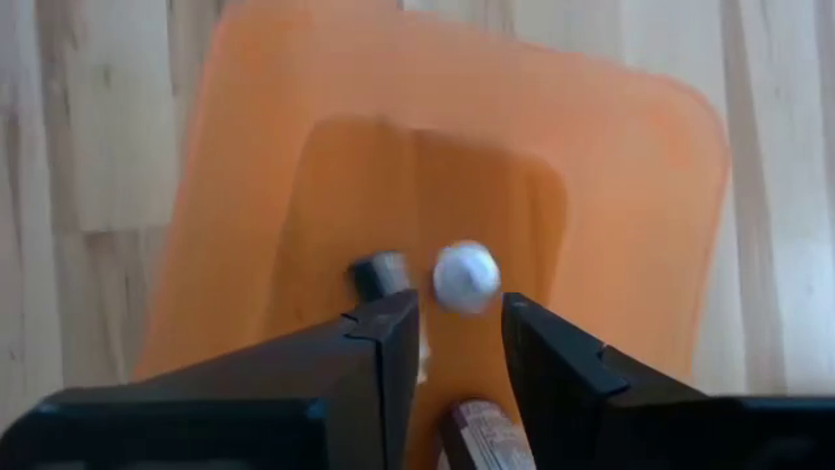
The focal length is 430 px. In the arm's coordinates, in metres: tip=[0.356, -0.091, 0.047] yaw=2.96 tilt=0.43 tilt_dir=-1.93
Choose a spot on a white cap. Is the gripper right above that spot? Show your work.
White cap: at (465, 276)
Spot straight below the gripper: (444, 295)
Offset right in the picture ≈ 0.008 m
Offset up in the picture ≈ 0.008 m
Picture right, in the arm's axes = (cos(yaw), sin(yaw)) = (cos(2.96), sin(2.96)) = (-0.984, 0.181)
Picture up, in the arm's axes = (-sin(yaw), cos(yaw)) = (-0.181, -0.984)
Move = offset right · picture right + offset up · picture up = 0.008 · (-0.984, 0.181) + 0.008 · (-0.181, -0.984) = (-0.009, -0.006) m
Goal = tip + move = (0.356, -0.091) + (-0.009, -0.006) = (0.347, -0.097) m
Distance to move = √((-0.009)² + (-0.006)²) = 0.011 m
Lined up (within 0.02 m)? 0.011 < 0.02, so yes
